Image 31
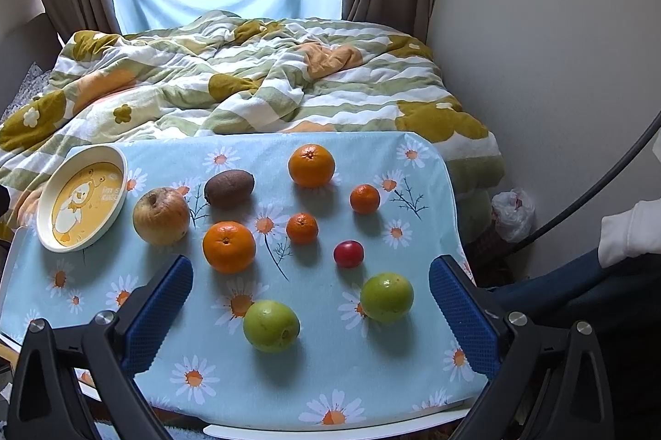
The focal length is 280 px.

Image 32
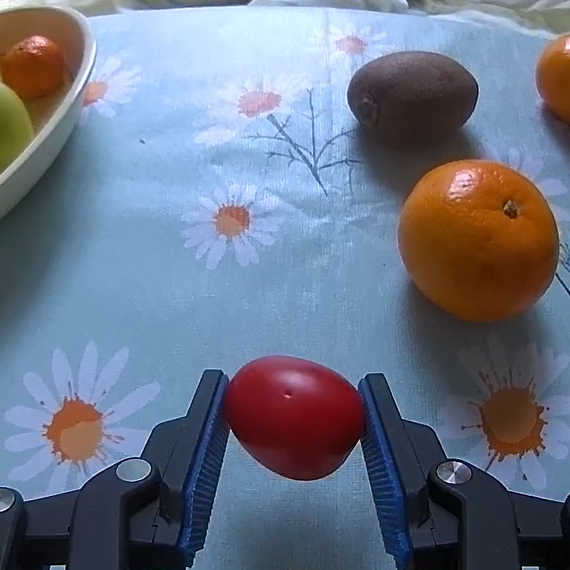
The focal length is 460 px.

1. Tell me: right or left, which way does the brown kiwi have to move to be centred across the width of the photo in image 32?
left
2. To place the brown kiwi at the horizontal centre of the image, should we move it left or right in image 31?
right
